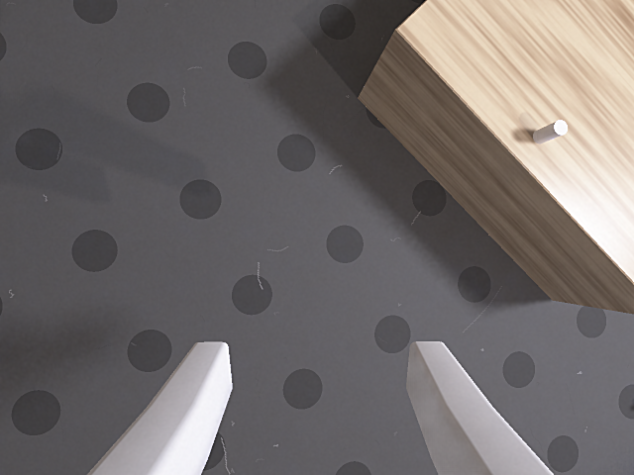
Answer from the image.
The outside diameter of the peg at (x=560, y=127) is 0.006 metres.
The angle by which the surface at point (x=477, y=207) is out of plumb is 0 deg.
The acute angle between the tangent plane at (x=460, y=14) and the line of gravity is 90 deg.
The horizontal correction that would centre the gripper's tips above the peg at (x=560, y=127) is 0.123 metres.
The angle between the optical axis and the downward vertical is 8 deg.
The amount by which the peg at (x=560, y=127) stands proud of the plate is 0.010 metres.
